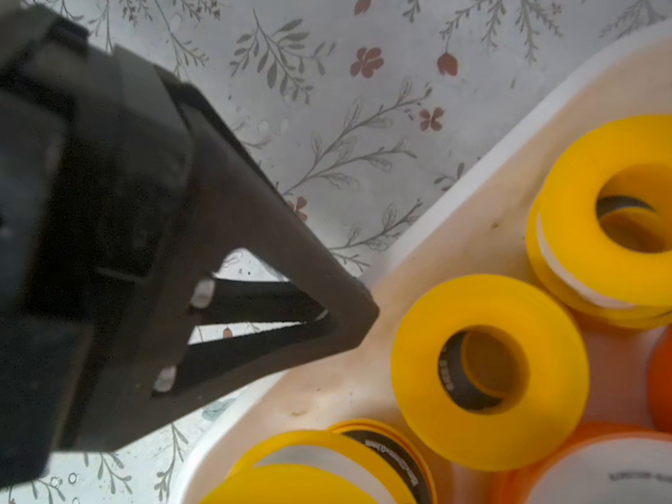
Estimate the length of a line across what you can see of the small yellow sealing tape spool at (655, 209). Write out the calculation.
Actual span ≈ 5.6 cm
Edges: (655, 115), (657, 306)
Span in the image = √((657 − 655)² + (306 − 115)²) = 191 px
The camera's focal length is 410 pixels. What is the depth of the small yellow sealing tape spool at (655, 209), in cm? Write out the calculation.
Depth = focal length × actual span / span in the image = 410 × 5.6 / 191 = 12.0 cm
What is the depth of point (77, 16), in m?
0.283
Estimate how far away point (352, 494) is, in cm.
8.5
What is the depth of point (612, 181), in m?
0.134
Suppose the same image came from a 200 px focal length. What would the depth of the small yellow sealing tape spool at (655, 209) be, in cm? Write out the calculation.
Depth = focal length × actual span / span in the image = 200 × 5.6 / 191 = 5.9 cm
